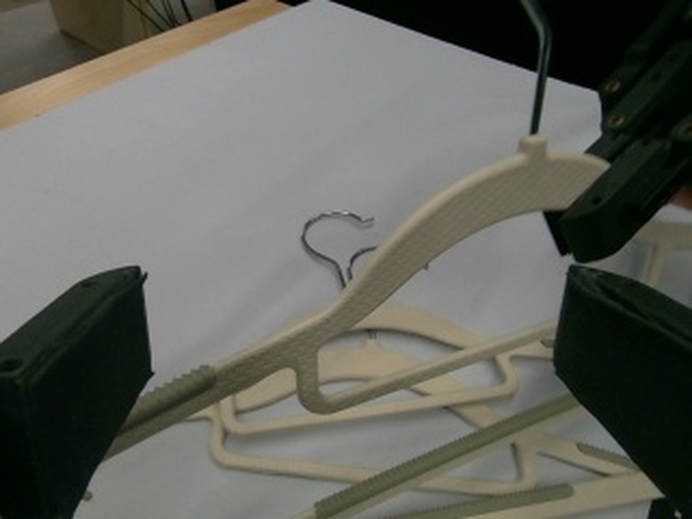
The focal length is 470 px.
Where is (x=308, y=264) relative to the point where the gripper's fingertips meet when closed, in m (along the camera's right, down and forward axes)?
(-0.024, -0.004, 0.189)

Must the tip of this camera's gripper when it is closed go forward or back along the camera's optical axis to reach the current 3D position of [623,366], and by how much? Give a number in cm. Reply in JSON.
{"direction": "back", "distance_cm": 3.9}

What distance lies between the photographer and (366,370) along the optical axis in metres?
0.254

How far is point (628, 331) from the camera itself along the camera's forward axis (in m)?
0.074

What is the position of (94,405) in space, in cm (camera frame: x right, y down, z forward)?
(-4.1, 2.4, 7.3)

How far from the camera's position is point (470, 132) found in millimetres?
426

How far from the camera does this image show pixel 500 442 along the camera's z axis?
0.236 m

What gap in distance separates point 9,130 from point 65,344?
40.4 cm

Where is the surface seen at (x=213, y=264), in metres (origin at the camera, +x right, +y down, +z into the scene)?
(-0.085, 0.003, 0.294)

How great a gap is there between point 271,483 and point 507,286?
0.187m

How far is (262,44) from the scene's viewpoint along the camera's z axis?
51.2 cm

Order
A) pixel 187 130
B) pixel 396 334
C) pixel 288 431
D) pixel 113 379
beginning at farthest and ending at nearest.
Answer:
pixel 187 130
pixel 396 334
pixel 288 431
pixel 113 379

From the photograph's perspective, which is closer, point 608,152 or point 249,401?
point 608,152

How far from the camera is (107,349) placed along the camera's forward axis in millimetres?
76

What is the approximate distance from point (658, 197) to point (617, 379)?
4.37 inches

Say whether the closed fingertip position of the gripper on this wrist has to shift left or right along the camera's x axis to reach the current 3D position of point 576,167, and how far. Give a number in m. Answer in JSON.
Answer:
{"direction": "right", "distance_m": 0.074}

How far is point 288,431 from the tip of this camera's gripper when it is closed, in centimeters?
14.1

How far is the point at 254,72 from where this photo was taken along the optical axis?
0.468 m

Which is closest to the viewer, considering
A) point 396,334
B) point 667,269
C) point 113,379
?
point 113,379

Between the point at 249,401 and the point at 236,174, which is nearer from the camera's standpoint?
the point at 249,401

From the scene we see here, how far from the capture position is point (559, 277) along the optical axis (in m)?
0.318

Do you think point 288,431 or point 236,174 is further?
point 236,174

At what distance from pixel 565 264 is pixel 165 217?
274mm

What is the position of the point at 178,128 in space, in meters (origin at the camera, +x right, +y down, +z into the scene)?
(-0.144, -0.112, 0.390)

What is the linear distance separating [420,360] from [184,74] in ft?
1.201

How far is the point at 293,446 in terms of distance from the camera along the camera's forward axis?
224mm

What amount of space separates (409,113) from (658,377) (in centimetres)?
40.1
